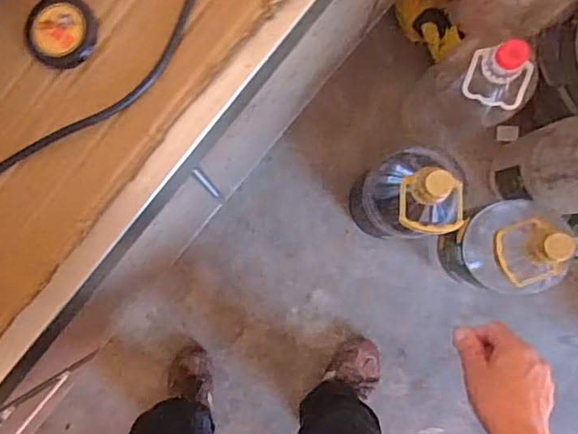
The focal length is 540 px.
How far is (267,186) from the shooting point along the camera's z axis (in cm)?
114.0

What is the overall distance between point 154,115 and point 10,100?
0.113m

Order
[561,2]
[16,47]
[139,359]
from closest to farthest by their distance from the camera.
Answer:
[16,47] → [561,2] → [139,359]

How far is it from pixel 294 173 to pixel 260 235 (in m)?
0.146

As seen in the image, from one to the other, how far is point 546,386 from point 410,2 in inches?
33.40

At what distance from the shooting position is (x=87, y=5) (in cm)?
38.4

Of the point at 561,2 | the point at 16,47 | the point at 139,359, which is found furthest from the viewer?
the point at 139,359

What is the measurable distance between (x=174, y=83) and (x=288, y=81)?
14.67 inches

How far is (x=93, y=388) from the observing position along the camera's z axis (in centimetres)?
106.5

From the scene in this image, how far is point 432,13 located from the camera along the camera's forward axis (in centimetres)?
109.6

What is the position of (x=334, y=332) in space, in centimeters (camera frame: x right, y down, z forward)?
(8.6, 24.0, 114.0)

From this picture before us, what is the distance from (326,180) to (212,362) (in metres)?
0.452

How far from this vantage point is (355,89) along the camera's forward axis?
45.89 inches

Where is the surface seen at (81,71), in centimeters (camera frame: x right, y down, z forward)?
(-15.6, -11.0, 38.5)

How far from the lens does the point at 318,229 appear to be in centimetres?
115.8

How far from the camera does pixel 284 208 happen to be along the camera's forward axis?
1.148 meters

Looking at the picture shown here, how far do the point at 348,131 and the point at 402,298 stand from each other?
361mm

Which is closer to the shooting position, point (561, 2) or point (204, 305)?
point (561, 2)

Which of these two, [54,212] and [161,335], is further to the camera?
[161,335]

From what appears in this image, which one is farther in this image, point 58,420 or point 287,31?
point 58,420

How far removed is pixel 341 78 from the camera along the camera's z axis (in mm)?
1159

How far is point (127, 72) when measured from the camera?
0.387 m

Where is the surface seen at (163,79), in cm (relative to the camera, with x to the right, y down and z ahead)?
(-9.4, -10.2, 39.1)
